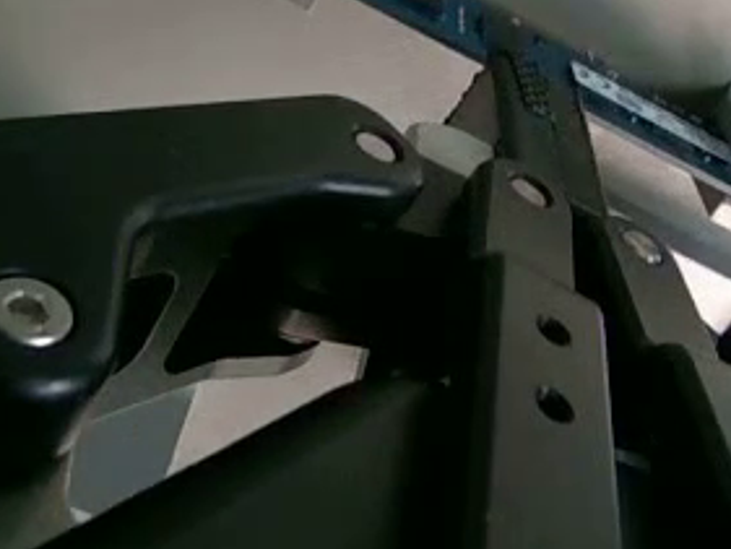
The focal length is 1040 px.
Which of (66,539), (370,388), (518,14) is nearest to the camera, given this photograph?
(66,539)

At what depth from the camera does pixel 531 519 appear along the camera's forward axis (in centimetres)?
7.4

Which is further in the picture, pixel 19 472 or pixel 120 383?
pixel 120 383

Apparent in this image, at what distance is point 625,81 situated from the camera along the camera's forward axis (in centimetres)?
17.6

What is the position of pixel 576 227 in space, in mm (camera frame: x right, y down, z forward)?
(27, -6, 129)

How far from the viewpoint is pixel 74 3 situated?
7.22 inches

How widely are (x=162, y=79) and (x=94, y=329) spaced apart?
118 mm

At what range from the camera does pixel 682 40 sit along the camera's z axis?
17.7cm

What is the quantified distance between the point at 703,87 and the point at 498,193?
3.25 inches

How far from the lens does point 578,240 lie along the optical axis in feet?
0.420

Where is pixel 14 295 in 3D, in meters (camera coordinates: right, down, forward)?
(-0.026, 0.001, 0.080)

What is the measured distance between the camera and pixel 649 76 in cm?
18.2

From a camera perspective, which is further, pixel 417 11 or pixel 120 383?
pixel 417 11

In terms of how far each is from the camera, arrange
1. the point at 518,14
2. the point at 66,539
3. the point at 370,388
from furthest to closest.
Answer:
the point at 518,14, the point at 370,388, the point at 66,539

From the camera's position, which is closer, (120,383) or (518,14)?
(120,383)

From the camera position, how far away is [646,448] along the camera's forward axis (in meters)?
0.101

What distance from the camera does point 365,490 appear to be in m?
0.080

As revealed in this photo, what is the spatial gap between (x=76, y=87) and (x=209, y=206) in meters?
0.105

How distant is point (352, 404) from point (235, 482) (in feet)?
0.051

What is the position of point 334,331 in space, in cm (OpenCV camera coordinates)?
(-0.3, 0.6, 11.6)

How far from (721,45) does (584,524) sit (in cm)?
12.7

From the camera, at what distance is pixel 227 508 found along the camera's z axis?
74 mm

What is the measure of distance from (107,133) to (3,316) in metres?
0.028
